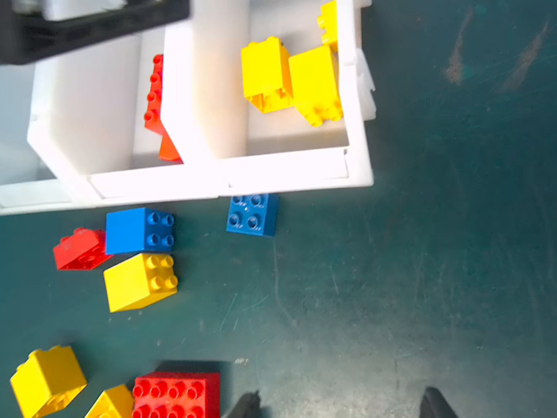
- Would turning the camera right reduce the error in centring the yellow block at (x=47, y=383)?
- No.
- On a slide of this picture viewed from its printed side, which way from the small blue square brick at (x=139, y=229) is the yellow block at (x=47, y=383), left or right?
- Left.
